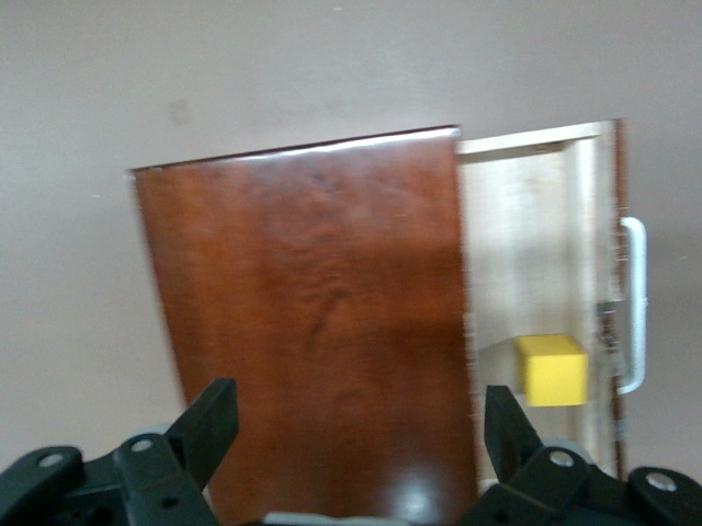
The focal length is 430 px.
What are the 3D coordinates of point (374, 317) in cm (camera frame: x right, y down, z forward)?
(1.6, 4.0, 34.0)

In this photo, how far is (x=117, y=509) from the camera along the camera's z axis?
0.306ft

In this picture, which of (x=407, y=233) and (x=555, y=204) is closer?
(x=407, y=233)

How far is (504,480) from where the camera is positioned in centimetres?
11.7

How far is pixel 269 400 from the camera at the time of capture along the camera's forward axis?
1.217ft

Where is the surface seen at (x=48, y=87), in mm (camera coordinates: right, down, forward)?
(-395, -234, 545)

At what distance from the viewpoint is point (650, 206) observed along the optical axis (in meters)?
0.485

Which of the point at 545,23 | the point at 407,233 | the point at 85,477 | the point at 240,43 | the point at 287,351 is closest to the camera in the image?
the point at 85,477

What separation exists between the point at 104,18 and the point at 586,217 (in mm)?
630

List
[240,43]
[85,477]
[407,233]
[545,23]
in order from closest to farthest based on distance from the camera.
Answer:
[85,477], [407,233], [545,23], [240,43]

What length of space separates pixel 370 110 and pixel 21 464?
1.565 ft

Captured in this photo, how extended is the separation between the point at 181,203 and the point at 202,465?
26.2cm

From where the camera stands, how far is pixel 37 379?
0.655 metres

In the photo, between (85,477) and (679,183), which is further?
(679,183)

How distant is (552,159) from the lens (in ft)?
1.599

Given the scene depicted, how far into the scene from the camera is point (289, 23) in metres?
0.492

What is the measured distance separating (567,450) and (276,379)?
29.5 centimetres

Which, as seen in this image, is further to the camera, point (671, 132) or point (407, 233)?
point (671, 132)

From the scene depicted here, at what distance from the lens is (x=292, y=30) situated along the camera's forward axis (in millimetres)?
493

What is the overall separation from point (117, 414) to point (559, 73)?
762 mm

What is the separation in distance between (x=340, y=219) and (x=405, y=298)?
79 mm

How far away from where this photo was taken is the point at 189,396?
0.380 meters

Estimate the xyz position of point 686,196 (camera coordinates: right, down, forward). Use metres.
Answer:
(0.376, -0.081, 0.478)
